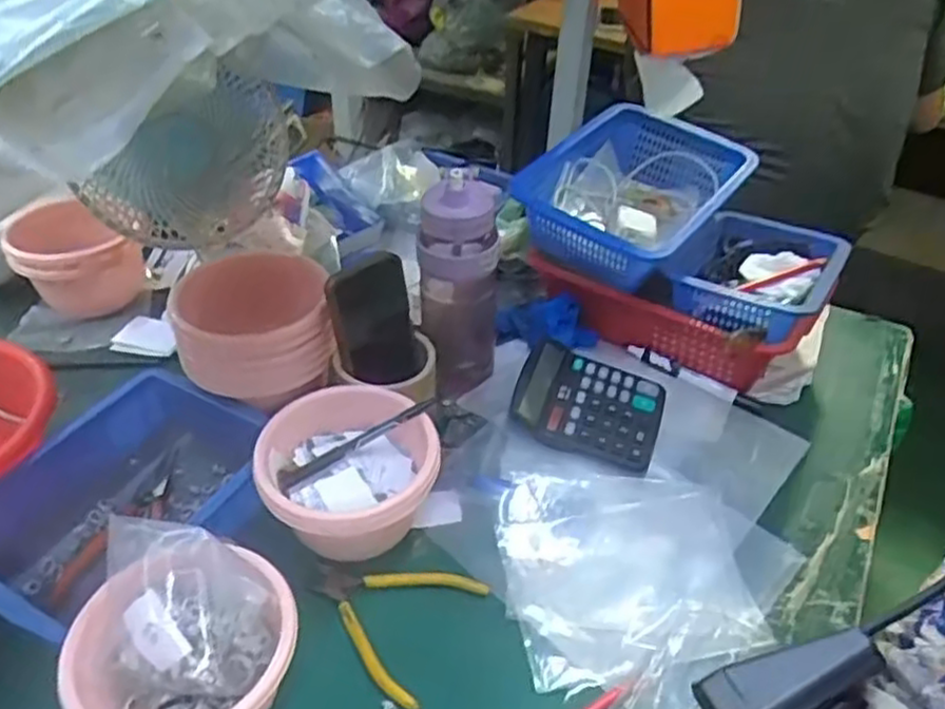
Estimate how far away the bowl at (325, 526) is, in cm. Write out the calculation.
Edge pixels: (251, 464), (441, 464)
Real size ≈ 16.7 cm
Size in pixels = 441 − 251 = 190 px
Focal length ≈ 760 px
Depth = focal length × real size / size in pixels = 760 × 16.7 / 190 = 66.8 cm
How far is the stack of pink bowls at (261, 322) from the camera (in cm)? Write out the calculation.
Edge pixels: (172, 328), (332, 328)
Real size ≈ 15.8 cm
Size in pixels = 332 − 172 = 160 px
Depth = focal length × real size / size in pixels = 760 × 15.8 / 160 = 75.0 cm
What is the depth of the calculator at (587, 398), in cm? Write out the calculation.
Edge pixels: (517, 379), (657, 437)
Real size ≈ 15.6 cm
Size in pixels = √((657 − 517)² + (437 − 379)²) = 152 px
Depth = focal length × real size / size in pixels = 760 × 15.6 / 152 = 78.0 cm
